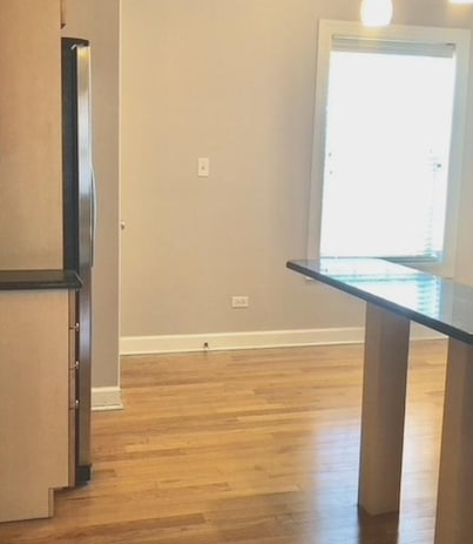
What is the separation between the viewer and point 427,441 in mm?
3775

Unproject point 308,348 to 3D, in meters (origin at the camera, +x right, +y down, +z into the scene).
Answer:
(0.48, 0.51, 5.32)

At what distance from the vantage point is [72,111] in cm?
313

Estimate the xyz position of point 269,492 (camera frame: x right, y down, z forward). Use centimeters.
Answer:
(13, 87, 316)

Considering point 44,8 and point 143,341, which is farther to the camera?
point 143,341

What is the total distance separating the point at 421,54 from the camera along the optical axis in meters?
5.30

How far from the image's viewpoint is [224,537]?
9.17 ft

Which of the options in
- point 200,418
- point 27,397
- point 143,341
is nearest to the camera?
point 27,397

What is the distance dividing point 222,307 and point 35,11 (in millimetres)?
2589

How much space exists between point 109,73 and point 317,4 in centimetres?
177

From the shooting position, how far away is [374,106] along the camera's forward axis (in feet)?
17.3

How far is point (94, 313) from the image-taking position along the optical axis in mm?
4010

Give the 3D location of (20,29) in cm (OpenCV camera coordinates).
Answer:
(-80, -90, 295)

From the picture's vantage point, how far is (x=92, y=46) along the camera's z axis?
150 inches

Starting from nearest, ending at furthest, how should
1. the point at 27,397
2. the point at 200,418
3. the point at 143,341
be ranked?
the point at 27,397, the point at 200,418, the point at 143,341

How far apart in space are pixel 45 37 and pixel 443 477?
210 cm

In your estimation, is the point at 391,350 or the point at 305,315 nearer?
the point at 391,350

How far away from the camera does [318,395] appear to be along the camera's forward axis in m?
4.37

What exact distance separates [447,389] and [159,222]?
109 inches

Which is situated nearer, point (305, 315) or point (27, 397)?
point (27, 397)

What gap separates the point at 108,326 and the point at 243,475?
1.15 m

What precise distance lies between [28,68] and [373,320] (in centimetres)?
159

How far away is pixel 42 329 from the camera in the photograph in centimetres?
283
